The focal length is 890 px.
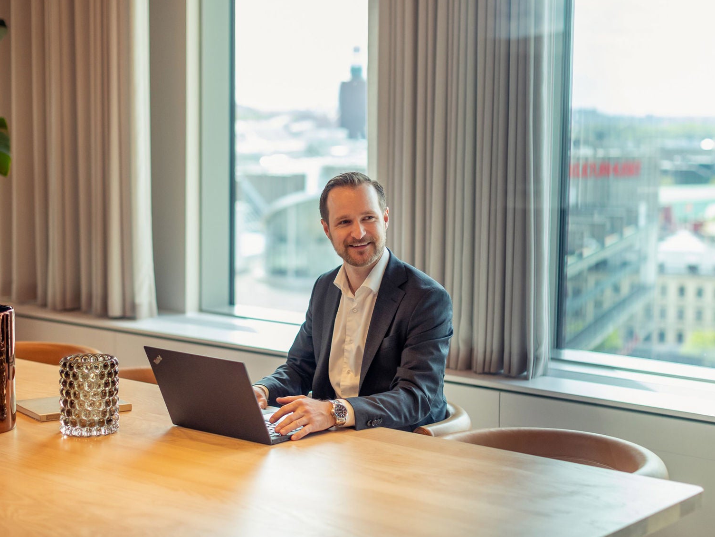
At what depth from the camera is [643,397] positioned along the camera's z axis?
3.02m

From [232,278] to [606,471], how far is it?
333 cm

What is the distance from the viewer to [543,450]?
7.21ft

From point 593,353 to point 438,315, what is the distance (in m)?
1.41

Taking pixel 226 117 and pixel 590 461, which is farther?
pixel 226 117

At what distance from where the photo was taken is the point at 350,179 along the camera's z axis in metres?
2.45

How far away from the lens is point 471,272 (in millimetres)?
3360

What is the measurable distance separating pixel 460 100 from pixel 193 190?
1.73m

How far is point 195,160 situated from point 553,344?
206 cm

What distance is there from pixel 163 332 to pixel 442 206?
153 cm

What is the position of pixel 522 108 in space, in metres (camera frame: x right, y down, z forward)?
(0.60, -0.58, 3.19)

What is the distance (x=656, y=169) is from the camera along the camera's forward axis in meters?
3.33

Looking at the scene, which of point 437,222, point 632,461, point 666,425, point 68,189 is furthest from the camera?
point 68,189

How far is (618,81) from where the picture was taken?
3409 millimetres

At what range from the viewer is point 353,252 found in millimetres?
2409

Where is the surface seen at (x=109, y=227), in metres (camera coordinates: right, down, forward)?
(-1.21, -0.20, 4.42)

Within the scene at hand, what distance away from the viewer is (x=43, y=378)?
251 cm

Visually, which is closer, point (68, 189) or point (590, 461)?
point (590, 461)

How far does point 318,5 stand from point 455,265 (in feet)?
5.62

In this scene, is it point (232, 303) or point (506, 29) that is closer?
point (506, 29)

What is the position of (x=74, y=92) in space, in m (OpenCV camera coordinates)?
(-1.43, -0.89, 4.59)

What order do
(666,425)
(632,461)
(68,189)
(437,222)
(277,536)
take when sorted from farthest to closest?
(68,189), (437,222), (666,425), (632,461), (277,536)

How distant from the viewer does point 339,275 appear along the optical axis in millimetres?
2519
